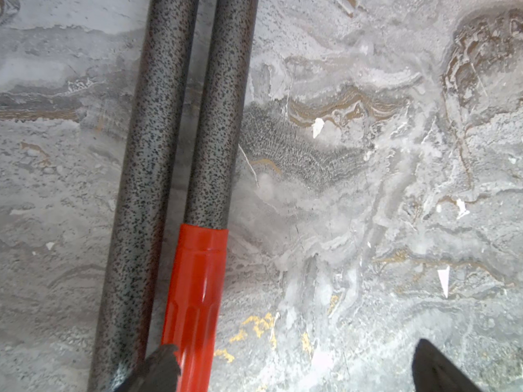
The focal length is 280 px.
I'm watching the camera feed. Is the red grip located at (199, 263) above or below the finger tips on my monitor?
above
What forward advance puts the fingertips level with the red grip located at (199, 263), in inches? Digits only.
1.7
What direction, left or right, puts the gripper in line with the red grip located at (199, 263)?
left
